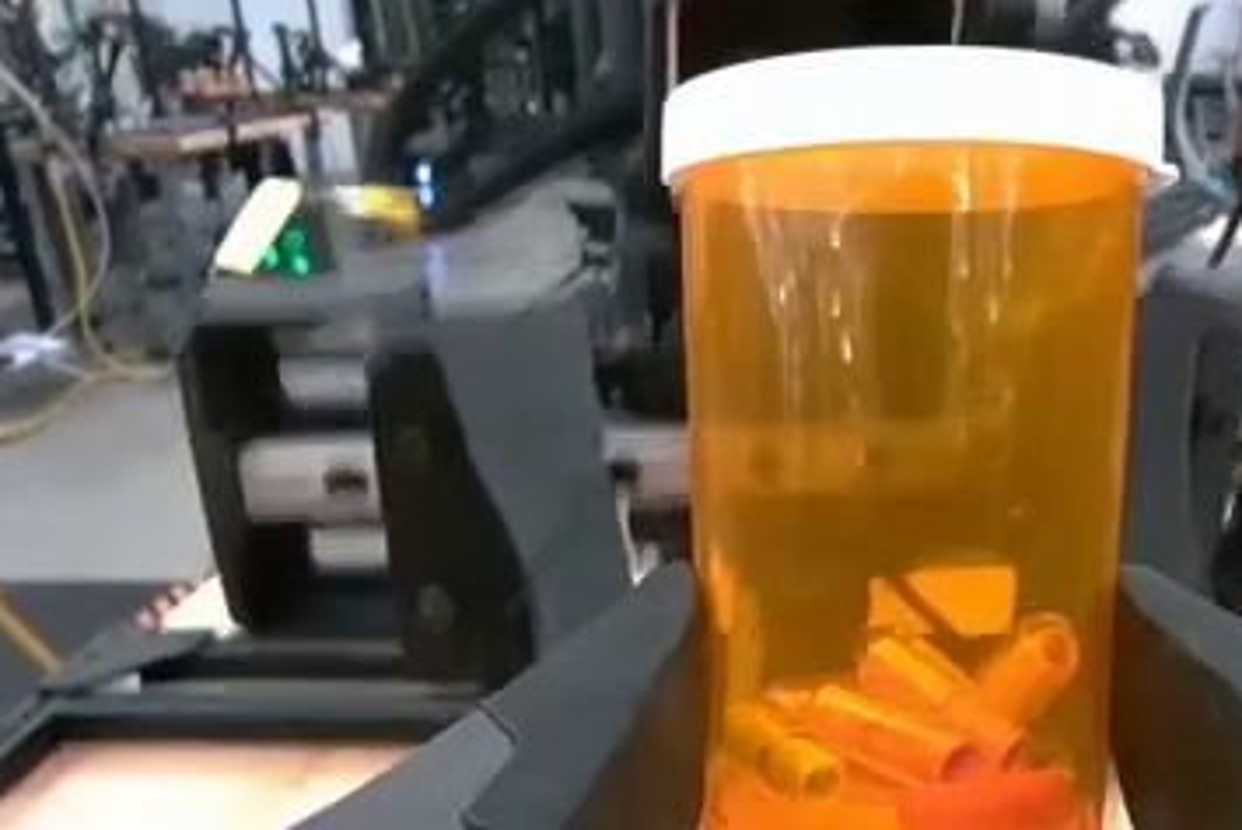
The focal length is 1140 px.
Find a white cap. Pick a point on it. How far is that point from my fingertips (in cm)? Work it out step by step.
Where the fingertips would meet: at (897, 633), depth ≈ 11.0 cm
White cap: at (834, 96), depth ≈ 8.6 cm
Forward = object depth - fingertip depth = 8.6 - 11.0 = -2.4 cm
Right of the fingertips ≈ -0.7 cm
Down from the fingertips ≈ -4.5 cm
Straight-line distance = sqrt(forward^2 + right^2 + down^2) = sqrt((-2.4)^2 + (-0.7)^2 + (-4.5)^2) = 5.1 cm
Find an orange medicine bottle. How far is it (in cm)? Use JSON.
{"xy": [911, 183], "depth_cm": 8.5}
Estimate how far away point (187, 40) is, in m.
4.759
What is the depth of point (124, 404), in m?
3.866
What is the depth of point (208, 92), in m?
4.603
